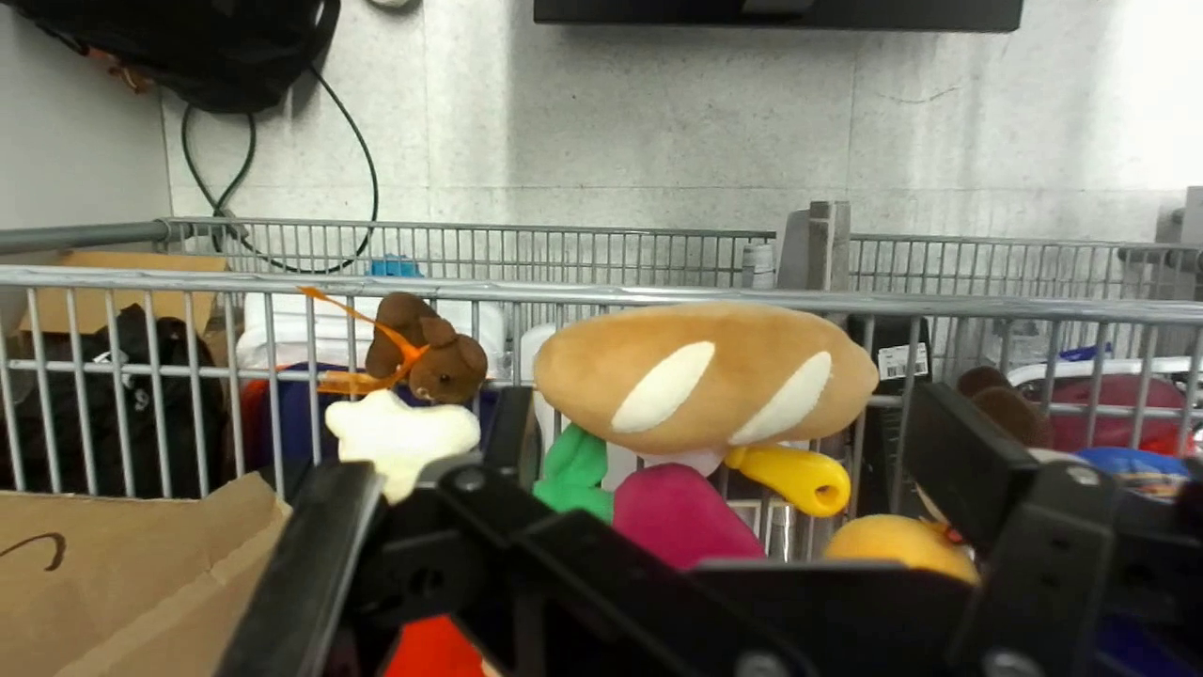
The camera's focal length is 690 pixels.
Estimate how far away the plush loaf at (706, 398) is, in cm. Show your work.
Real size: about 5.9 cm
Edge pixels: (700, 302), (710, 450)
Size in the image = sqrt((710 - 700)^2 + (450 - 302)^2) = 148 px
Distance = focal length * real size / size in the image = 690 * 5.9 / 148 = 27.5 cm
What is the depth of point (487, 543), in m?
0.105
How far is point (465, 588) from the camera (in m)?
0.116
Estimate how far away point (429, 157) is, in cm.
101.5
